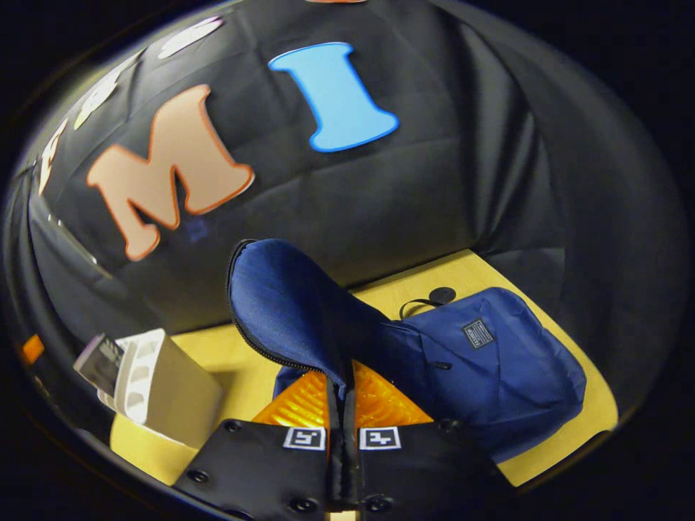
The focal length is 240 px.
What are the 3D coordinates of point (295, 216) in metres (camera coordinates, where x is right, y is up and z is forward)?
(-0.094, 0.089, 0.400)

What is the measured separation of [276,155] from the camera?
0.337 meters

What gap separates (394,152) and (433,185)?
0.346 ft

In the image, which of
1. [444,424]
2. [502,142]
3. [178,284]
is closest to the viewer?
[444,424]

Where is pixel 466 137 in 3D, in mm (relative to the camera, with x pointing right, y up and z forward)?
(232, 274, 349)

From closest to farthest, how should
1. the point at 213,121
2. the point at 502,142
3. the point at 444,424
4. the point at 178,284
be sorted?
the point at 444,424 < the point at 213,121 < the point at 502,142 < the point at 178,284

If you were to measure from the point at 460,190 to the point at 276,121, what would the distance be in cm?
37.4

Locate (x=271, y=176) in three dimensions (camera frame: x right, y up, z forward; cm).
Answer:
(-12.9, 16.3, 35.4)

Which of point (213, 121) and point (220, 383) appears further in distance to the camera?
point (220, 383)

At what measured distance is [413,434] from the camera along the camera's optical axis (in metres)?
0.059

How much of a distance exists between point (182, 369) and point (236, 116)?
1.676 ft

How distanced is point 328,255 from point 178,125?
433 millimetres

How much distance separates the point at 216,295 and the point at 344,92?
1.827 ft

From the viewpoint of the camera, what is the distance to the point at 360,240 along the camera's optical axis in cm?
44.7

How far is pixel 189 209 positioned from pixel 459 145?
0.533 meters

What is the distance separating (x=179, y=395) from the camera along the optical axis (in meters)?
0.245

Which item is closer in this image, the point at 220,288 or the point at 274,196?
the point at 274,196

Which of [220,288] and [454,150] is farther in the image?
[220,288]

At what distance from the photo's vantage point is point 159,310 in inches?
19.75

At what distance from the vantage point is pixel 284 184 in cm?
36.5

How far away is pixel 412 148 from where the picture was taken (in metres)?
0.355

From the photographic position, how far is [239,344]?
483 mm

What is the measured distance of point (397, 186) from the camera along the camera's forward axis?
0.392 meters
